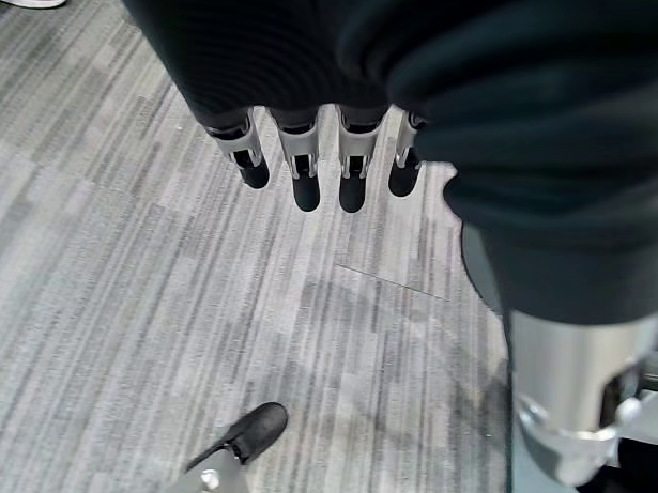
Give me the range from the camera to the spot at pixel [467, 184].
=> 6.8 cm
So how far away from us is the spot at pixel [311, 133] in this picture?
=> 12.3 cm
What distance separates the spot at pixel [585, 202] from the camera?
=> 5.0 cm
